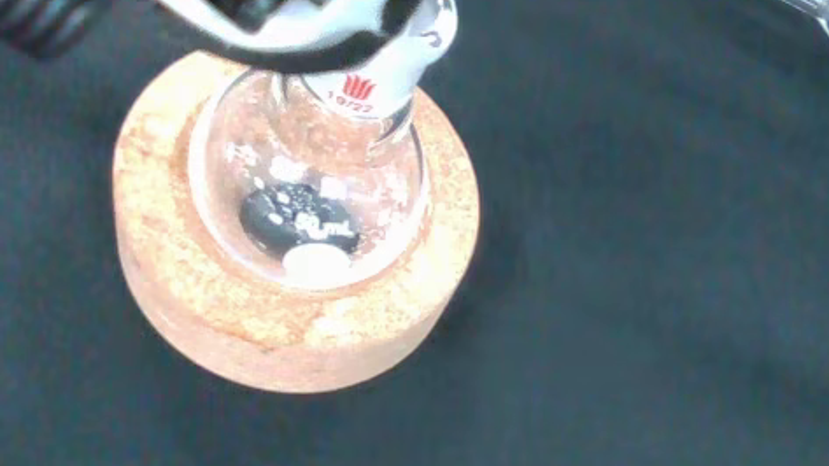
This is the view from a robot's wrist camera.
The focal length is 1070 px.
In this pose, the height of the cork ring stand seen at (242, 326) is 0.03 m.
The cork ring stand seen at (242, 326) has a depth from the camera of 0.22 m.
